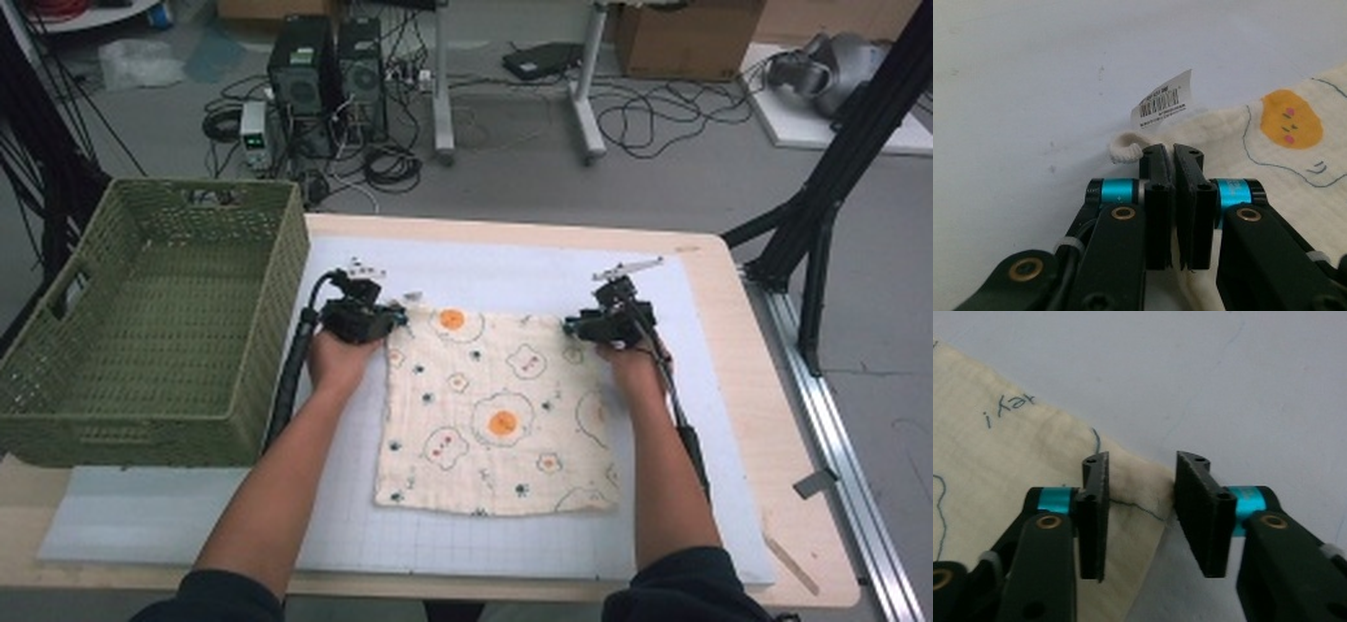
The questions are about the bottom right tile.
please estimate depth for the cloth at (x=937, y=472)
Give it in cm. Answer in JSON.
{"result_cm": 11.3}

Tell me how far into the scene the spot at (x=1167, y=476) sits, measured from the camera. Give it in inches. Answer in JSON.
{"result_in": 4.4}

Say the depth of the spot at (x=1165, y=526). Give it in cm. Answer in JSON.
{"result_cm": 10.6}

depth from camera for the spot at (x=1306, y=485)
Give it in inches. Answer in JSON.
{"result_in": 4.5}

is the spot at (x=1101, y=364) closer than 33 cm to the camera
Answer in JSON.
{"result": true}

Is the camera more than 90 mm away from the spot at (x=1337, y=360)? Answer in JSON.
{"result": true}

